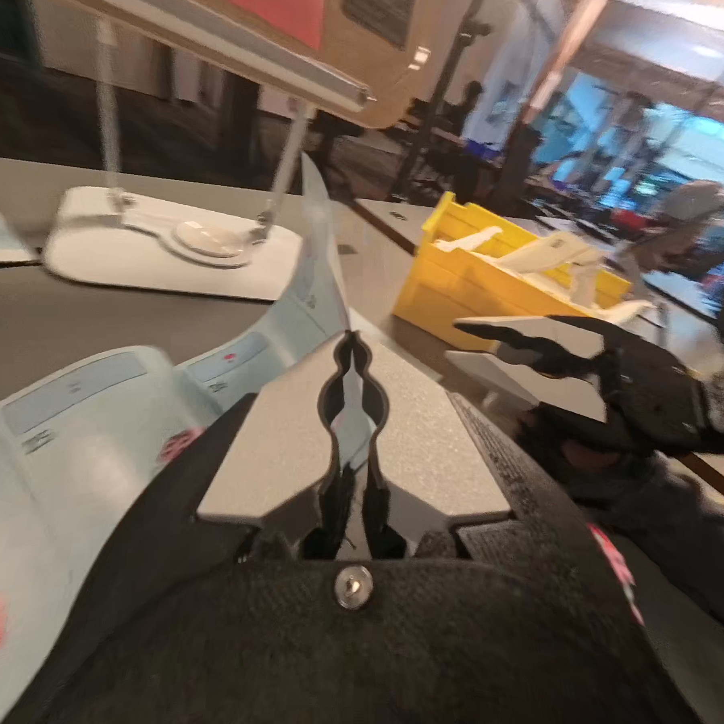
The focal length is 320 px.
[request] I need to know which is nearer the camera, the point at column 653, row 261 or the point at column 677, row 444. Reply in plain English.
[reply] I'd say the point at column 677, row 444.
[request] Which of these is closer to the viewer: the point at column 351, row 448 or the point at column 433, row 343? Reply in plain English.
[reply] The point at column 351, row 448.
[request] Could you check which is nearer to the camera, the point at column 722, row 7 or the point at column 468, row 258? Reply in plain English.
[reply] The point at column 468, row 258 is nearer the lens.
[request] Please tell me the depth of the point at column 40, row 109 as seen from the camera. Reply in plain English.
[reply] About 1930 mm from the camera.
